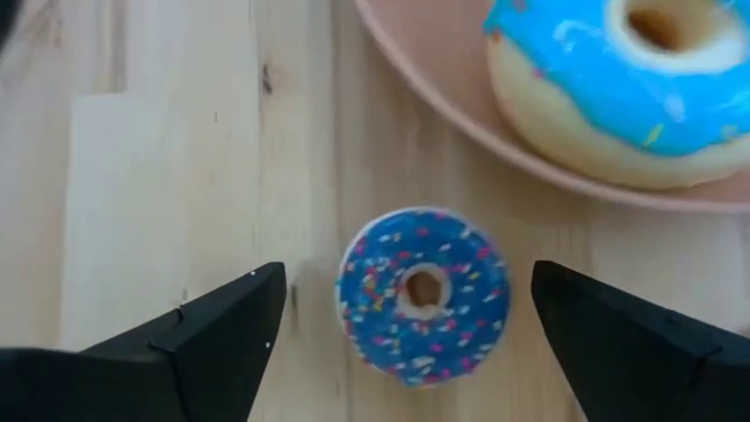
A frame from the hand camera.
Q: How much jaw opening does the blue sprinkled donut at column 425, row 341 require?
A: 1.8in.
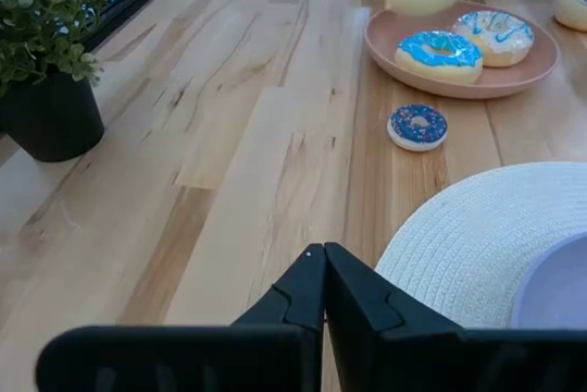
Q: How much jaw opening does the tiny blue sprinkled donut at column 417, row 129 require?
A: 1.9in.
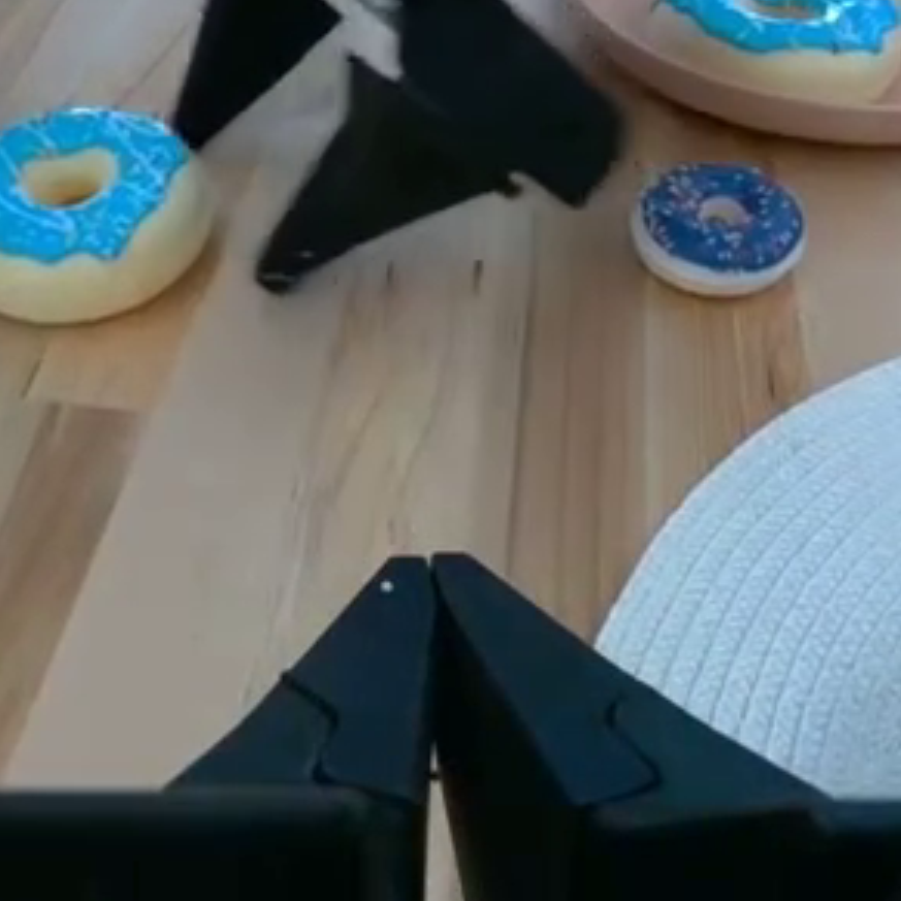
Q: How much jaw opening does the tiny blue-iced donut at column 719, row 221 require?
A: 1.9in.
